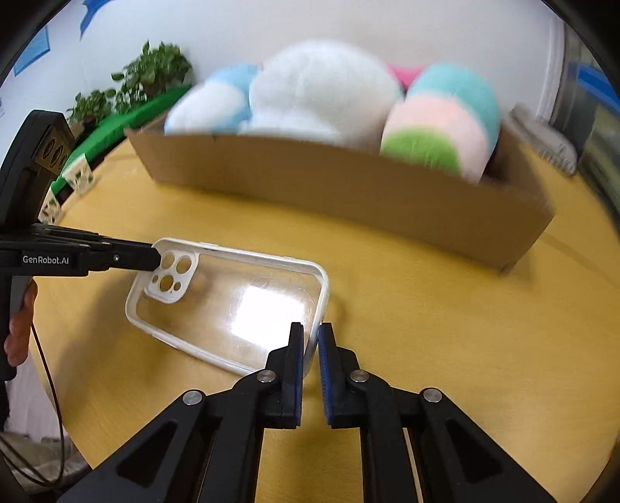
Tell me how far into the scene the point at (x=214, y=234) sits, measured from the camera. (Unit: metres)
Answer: Estimated at 0.167 m.
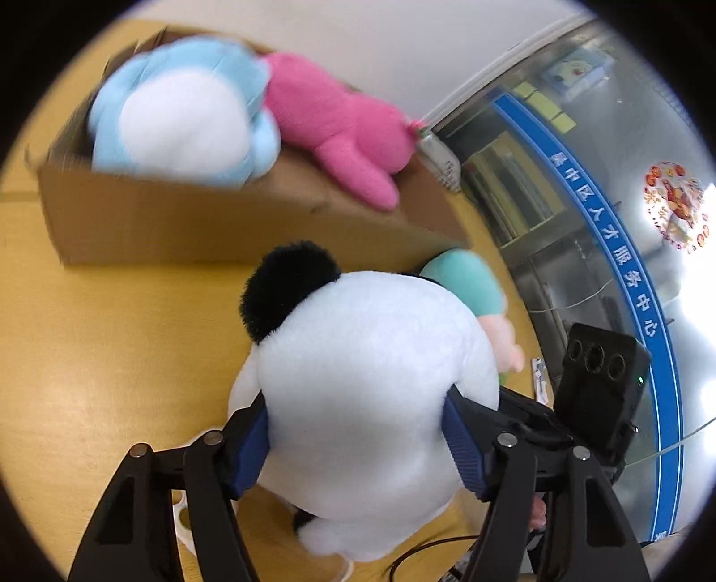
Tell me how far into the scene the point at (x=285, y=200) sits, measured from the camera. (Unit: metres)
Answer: Estimated at 0.149 m.
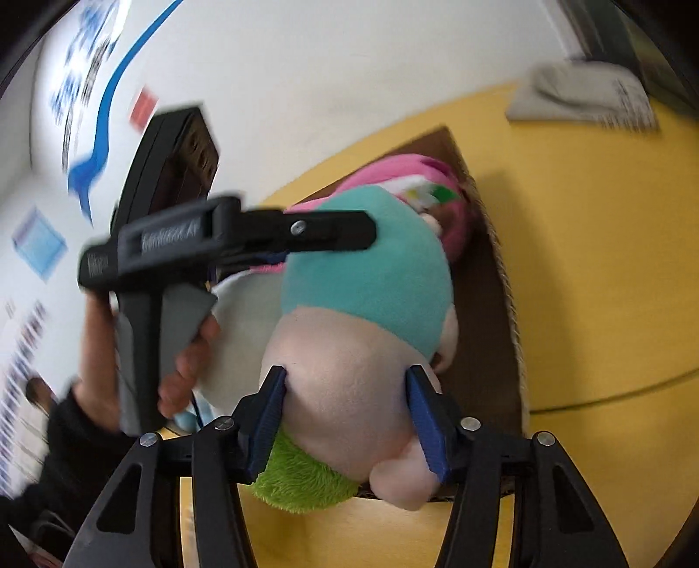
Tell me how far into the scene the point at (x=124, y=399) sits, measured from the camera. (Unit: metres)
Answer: Estimated at 0.113 m.
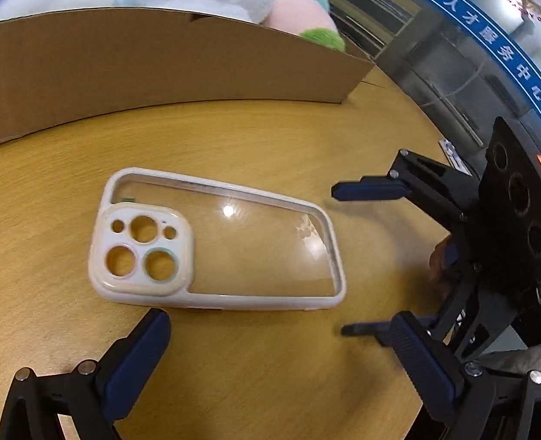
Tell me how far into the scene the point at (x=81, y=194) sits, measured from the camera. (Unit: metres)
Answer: Estimated at 0.112 m.
